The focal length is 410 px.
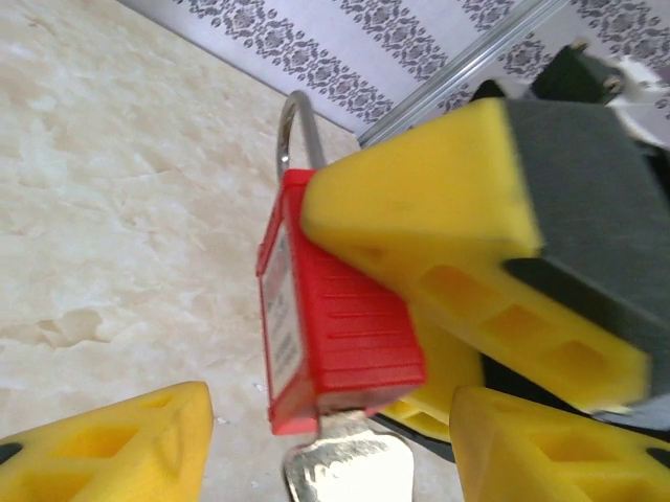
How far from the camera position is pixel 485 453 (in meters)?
0.076

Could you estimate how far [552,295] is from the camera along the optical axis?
0.191 ft

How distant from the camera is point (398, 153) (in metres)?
0.073

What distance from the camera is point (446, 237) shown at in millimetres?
60

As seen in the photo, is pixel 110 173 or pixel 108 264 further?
pixel 110 173

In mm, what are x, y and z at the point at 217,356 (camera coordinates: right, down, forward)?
(-95, 87, 352)

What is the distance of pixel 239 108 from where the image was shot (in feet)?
1.917

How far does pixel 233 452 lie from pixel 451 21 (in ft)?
2.439

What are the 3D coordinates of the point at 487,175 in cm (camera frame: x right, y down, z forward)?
(2.4, -1.2, 6.2)

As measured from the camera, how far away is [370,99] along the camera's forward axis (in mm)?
821

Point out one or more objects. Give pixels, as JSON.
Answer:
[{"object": "silver key", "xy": [352, 465]}]

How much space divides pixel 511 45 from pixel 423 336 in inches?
32.26

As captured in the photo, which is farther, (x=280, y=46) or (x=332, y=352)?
(x=280, y=46)

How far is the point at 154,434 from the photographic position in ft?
0.224

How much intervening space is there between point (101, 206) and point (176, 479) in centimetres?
32.0

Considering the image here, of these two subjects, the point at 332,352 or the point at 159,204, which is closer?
the point at 332,352

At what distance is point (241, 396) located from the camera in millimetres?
349
